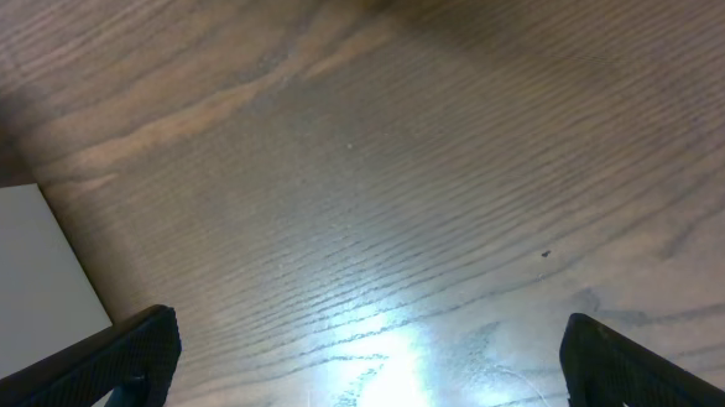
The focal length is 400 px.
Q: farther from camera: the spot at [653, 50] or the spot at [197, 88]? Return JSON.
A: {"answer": "spot at [197, 88]"}
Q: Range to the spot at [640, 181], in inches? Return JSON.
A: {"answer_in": 8.7}
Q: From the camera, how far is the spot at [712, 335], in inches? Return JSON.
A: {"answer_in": 9.1}
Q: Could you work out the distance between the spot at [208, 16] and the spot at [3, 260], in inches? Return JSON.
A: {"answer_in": 7.2}
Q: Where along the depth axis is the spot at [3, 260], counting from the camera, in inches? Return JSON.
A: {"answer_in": 8.9}
